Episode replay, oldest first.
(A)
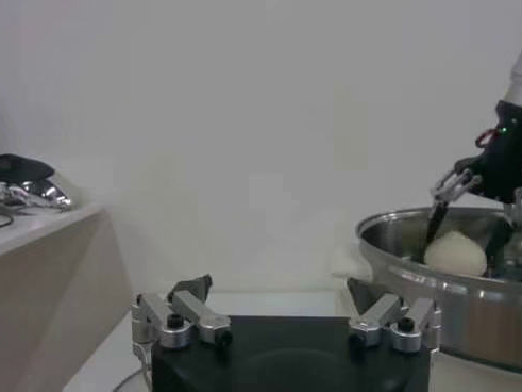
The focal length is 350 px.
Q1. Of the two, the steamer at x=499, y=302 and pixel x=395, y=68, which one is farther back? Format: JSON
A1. {"value": "pixel x=395, y=68"}

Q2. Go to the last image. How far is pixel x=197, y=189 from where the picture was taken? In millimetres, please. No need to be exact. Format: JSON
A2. {"value_mm": 739}

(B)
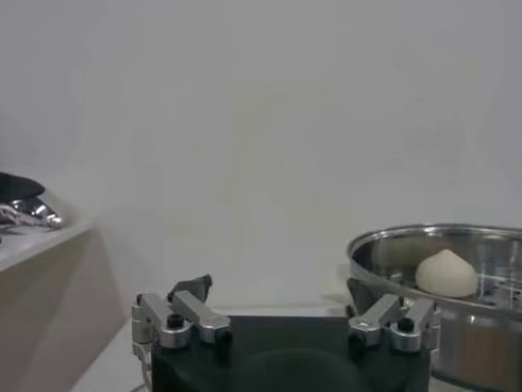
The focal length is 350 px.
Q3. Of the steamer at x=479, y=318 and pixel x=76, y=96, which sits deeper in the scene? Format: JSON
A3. {"value": "pixel x=76, y=96"}

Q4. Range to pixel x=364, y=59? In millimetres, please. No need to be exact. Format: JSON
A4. {"value_mm": 667}

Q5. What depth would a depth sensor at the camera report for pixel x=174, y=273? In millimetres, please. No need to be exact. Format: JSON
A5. {"value_mm": 765}

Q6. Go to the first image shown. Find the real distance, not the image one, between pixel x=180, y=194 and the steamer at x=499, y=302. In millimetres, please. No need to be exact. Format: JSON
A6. {"value_mm": 604}

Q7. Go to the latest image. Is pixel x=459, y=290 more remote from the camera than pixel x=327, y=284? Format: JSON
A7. {"value": false}

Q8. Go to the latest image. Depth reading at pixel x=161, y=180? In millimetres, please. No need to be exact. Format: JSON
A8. {"value_mm": 729}

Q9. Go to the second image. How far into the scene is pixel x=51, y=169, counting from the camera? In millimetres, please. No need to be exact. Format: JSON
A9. {"value_mm": 739}

